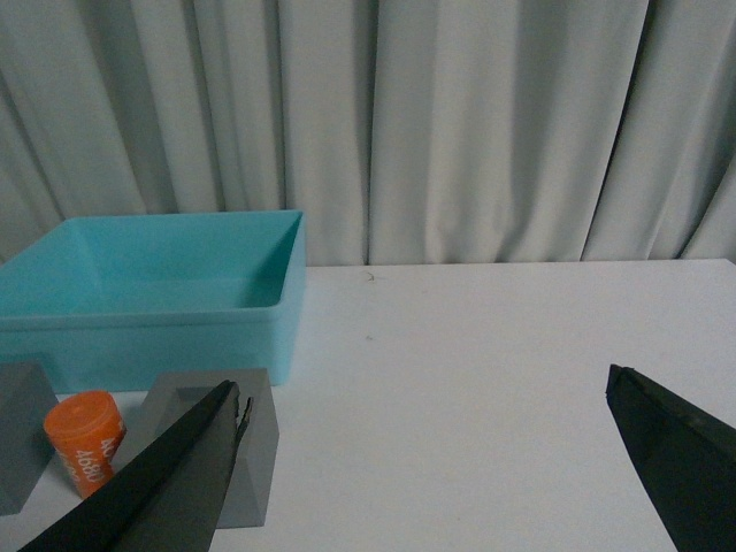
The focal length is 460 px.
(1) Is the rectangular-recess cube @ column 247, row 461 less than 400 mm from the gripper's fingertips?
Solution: Yes.
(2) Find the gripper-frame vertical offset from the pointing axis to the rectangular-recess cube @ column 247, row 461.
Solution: Down by 188 mm.
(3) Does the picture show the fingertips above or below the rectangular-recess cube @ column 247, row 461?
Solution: Above.
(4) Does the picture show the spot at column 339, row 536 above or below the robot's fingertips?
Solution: Below.
